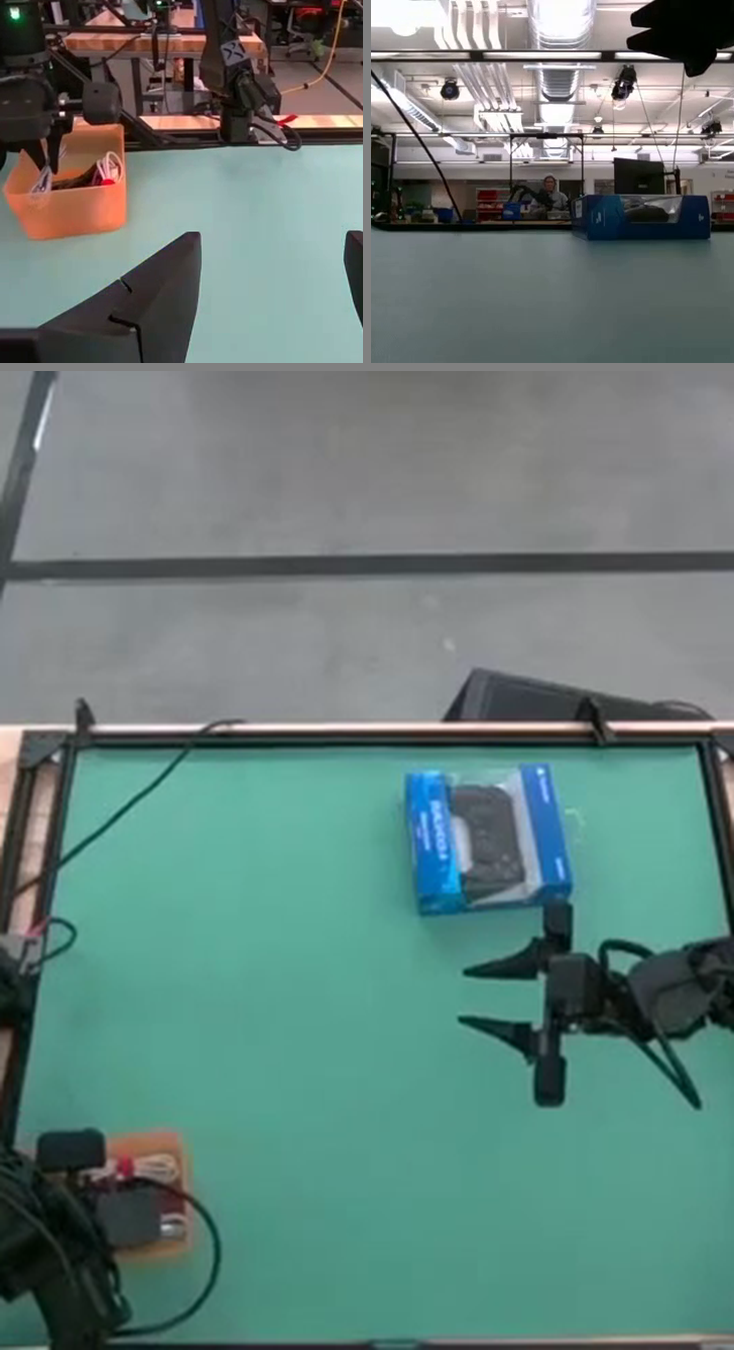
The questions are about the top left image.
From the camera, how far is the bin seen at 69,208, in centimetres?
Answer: The bin seen at 69,208 sits 44.0 cm from the camera.
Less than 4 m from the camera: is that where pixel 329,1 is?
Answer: yes
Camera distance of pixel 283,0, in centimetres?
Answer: Pixel 283,0 has a depth from the camera of 335.9 cm.
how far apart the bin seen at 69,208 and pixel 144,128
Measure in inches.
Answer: distance from the bin seen at 69,208 to pixel 144,128 is roughly 8.8 in
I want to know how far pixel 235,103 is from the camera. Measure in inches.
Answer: The depth of pixel 235,103 is 23.0 in.
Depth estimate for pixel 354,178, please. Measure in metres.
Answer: In camera coordinates, pixel 354,178 has a depth of 0.530 m.
